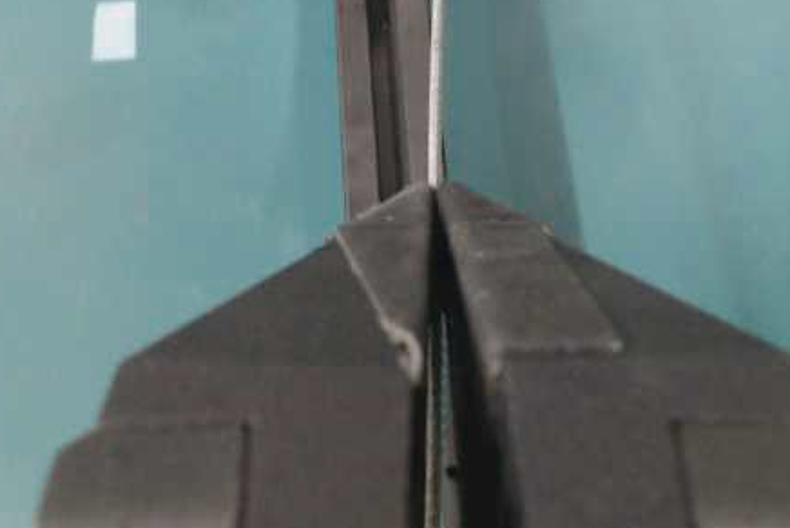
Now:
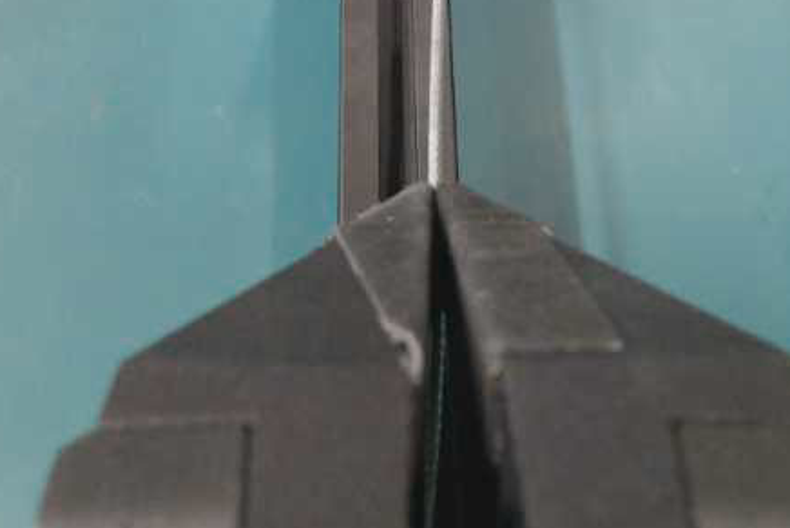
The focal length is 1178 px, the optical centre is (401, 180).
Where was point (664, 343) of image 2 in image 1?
on the gripper
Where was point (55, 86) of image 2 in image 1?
[106, 198]
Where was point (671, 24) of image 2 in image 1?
[664, 71]
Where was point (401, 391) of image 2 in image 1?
on the gripper
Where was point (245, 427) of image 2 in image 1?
on the gripper
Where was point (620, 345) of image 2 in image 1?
on the gripper
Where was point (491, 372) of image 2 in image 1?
on the gripper
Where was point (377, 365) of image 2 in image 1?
on the gripper
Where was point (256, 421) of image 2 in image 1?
on the gripper
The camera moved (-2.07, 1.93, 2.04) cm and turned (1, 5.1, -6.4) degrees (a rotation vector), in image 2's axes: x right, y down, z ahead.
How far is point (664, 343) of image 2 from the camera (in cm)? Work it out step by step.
In image 1: it moves with the camera, so can't triangulate
Depth by eye ~ 9.6 cm
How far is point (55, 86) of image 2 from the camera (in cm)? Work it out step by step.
In image 1: (106, 198)
Lens distortion: small
With the camera's turn undone = (106, 198) rotated by (-1, -5.1, 6.4) degrees = (-9, 179)
Disparity in y = 179 - 86 = 93 px
Pixels from centre = 179 - 180 = -1 px
Depth = (focal length * move down - pixels from centre * move ahead) / disparity = (1178 * 1.93 - (-1) * 2.04) / 93 = (2273.54 - (-2.04)) / 93 = 2275.58 / 93 = 24.5 cm
